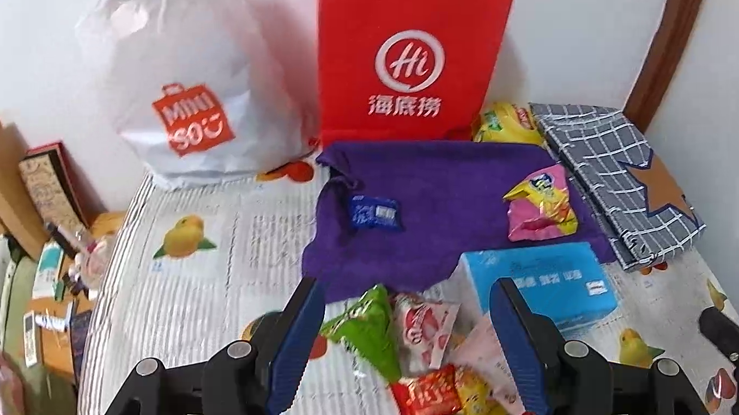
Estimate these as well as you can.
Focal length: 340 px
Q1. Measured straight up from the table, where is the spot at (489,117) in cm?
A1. Approx. 5 centimetres.

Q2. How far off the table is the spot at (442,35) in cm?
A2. Approx. 19 centimetres.

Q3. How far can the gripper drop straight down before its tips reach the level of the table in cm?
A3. Approx. 18 centimetres.

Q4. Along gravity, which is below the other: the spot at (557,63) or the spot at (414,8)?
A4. The spot at (557,63).

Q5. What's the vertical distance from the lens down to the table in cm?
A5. Approx. 29 centimetres.

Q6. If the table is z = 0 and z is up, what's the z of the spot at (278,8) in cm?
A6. Approx. 20 centimetres.

